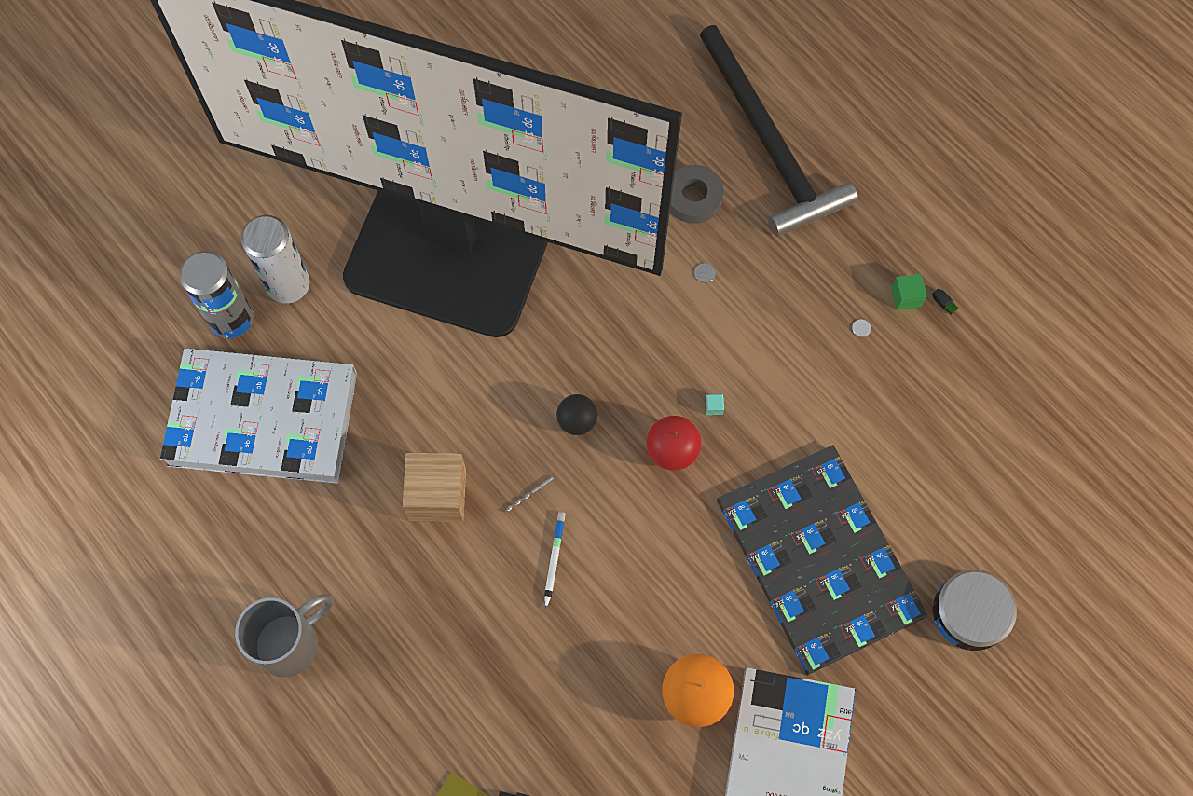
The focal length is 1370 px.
**Question:** How far apart, point to point, are the cube at (714, 404) and the mug at (280, 633) in centimetres? No need to be exact.
**Answer:** approx. 55 cm

**Question:** How far apart, point to point, are the can at (275, 258) and pixel (819, 774) in centimetres? No need to be exact.
**Answer:** approx. 81 cm

**Question:** How far apart, point to point, are pixel (578, 234) and pixel (224, 404) in centimetres? No need to be exact.
**Answer:** approx. 45 cm

